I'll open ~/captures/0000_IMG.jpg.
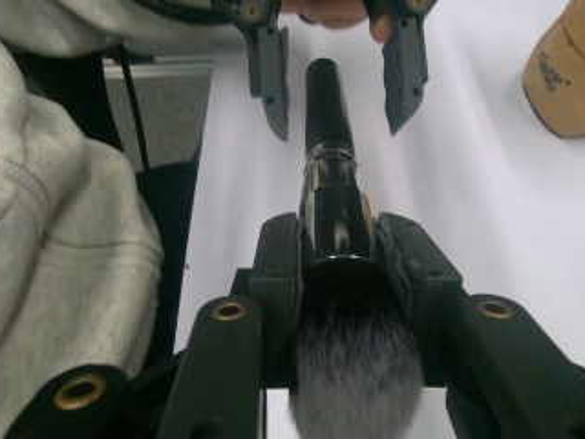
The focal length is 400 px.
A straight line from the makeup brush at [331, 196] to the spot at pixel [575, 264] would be 8.1 in long.
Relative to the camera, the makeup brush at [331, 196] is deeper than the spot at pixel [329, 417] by 1.3 in.
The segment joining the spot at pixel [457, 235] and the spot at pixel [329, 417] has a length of 7.9 in.
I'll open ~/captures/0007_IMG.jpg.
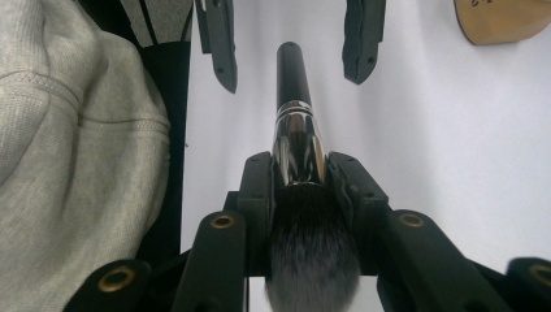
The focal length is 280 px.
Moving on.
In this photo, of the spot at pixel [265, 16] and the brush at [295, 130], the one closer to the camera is the brush at [295, 130].
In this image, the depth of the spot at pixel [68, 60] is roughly 8.4 in.
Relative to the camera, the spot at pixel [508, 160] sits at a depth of 9.1 in.
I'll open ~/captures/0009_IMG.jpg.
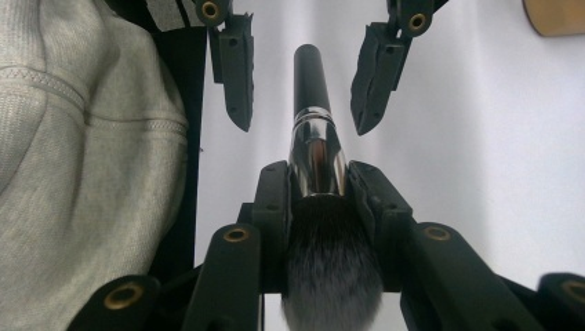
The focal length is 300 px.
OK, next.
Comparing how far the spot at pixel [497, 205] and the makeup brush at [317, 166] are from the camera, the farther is the spot at pixel [497, 205].
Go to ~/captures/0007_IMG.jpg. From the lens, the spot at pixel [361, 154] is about 9.2 in away.
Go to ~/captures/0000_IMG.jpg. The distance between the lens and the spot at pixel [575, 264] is 9.0 in.
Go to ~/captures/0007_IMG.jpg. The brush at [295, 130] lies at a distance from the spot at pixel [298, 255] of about 1.8 in.
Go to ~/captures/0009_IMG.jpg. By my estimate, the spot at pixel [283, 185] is 3.5 in from the camera.
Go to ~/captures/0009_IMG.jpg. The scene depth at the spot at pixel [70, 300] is 8.5 in.
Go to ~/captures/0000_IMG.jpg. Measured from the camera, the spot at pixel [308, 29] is 13.6 in away.
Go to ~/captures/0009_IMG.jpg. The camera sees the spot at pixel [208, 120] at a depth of 8.9 in.
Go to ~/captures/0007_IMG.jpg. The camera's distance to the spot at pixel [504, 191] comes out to 8.9 in.
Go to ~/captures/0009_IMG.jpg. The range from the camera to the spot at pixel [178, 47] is 13.8 in.
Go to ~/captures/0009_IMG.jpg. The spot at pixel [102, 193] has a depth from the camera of 9.5 in.
